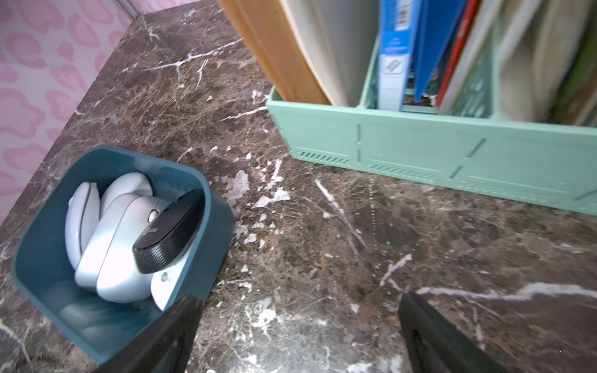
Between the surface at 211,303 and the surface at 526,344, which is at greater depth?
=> surface at 211,303
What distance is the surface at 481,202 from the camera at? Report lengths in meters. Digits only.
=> 0.191
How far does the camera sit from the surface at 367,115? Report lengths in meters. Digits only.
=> 0.154
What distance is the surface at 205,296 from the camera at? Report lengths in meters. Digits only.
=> 0.215
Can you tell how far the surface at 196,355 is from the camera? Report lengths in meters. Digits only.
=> 0.210
